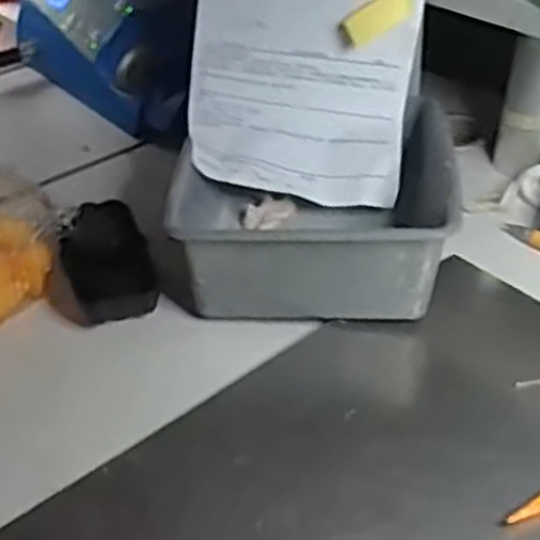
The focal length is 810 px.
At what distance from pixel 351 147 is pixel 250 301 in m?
0.16

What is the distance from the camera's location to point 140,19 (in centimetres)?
70.0

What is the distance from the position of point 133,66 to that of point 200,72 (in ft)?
0.48

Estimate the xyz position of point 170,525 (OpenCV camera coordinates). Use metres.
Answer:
(-0.047, 0.120, 0.366)

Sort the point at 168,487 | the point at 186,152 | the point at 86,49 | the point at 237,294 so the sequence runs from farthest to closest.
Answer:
the point at 86,49
the point at 186,152
the point at 237,294
the point at 168,487

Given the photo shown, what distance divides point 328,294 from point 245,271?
48 millimetres

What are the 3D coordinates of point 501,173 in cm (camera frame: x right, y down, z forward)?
(17.1, -7.0, 62.9)

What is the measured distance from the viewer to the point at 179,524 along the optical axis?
1.200ft

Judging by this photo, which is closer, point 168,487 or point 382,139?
point 168,487

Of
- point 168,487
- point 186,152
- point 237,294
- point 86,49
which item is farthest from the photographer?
point 86,49

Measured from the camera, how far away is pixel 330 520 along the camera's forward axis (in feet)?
1.19

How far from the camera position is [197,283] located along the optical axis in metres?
0.47

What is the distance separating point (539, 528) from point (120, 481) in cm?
19.7

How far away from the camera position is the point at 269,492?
0.38 m

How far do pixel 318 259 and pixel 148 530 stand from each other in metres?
0.18

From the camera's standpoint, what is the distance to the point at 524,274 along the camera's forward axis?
52.6 cm

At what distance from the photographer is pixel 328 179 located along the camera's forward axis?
567mm

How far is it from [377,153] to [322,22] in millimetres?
92

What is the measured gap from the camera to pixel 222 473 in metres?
0.39

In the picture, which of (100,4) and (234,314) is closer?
(234,314)

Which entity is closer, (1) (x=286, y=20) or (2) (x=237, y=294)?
(2) (x=237, y=294)

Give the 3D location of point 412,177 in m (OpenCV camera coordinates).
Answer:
(0.094, -0.060, 0.557)

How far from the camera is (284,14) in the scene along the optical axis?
56.4cm
